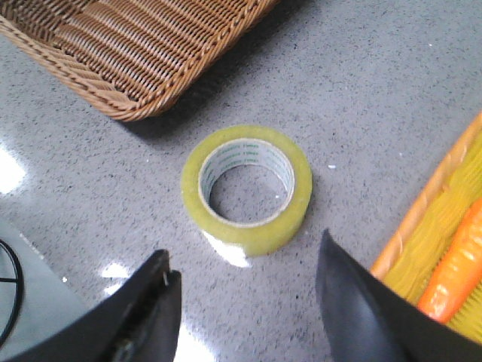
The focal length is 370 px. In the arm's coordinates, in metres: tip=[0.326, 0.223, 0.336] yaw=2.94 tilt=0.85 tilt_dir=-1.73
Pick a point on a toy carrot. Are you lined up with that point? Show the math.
Toy carrot: at (457, 274)
Where the gripper would land, going straight down: (261, 335)
Error right in the image: about 0.150 m
Error up in the image: about 0.036 m
Image right, in the arm's axes = (cos(yaw), sin(yaw)) = (cos(2.94), sin(2.94)) = (-0.980, 0.200)
Image up, in the arm's axes = (-sin(yaw), cos(yaw)) = (-0.200, -0.980)
Move = error right * image right + error up * image up = 0.150 * (-0.980, 0.200) + 0.036 * (-0.200, -0.980) = (-0.154, -0.005) m
Goal = tip + move = (0.326, 0.223) + (-0.154, -0.005) = (0.172, 0.218) m
Length of the move = sqrt((-0.154)^2 + (-0.005)^2) = 0.154 m
Lined up (within 0.02 m)? 0.154 >= 0.02, so no
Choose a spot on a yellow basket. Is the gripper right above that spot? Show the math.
Yellow basket: at (405, 264)
Where the gripper would land, going straight down: (261, 335)
Error right in the image: about 0.108 m
Error up in the image: about 0.041 m
Image right, in the arm's axes = (cos(yaw), sin(yaw)) = (cos(2.94), sin(2.94)) = (-0.980, 0.200)
Image up, in the arm's axes = (-sin(yaw), cos(yaw)) = (-0.200, -0.980)
Move = error right * image right + error up * image up = 0.108 * (-0.980, 0.200) + 0.041 * (-0.200, -0.980) = (-0.114, -0.019) m
Goal = tip + move = (0.326, 0.223) + (-0.114, -0.019) = (0.212, 0.204) m
Length of the move = sqrt((-0.114)^2 + (-0.019)^2) = 0.116 m
Lined up (within 0.02 m)? 0.116 >= 0.02, so no
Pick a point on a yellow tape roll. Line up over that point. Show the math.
Yellow tape roll: at (235, 146)
Where the gripper would land, going straight down: (261, 335)
Error right in the image: about -0.016 m
Error up in the image: about 0.152 m
Image right, in the arm's axes = (cos(yaw), sin(yaw)) = (cos(2.94), sin(2.94)) = (-0.980, 0.200)
Image up, in the arm's axes = (-sin(yaw), cos(yaw)) = (-0.200, -0.980)
Move = error right * image right + error up * image up = -0.016 * (-0.980, 0.200) + 0.152 * (-0.200, -0.980) = (-0.015, -0.152) m
Goal = tip + move = (0.326, 0.223) + (-0.015, -0.152) = (0.311, 0.071) m
Length of the move = sqrt((-0.015)^2 + (-0.152)^2) = 0.153 m
Already lined up (within 0.02 m)? 0.153 >= 0.02, so no
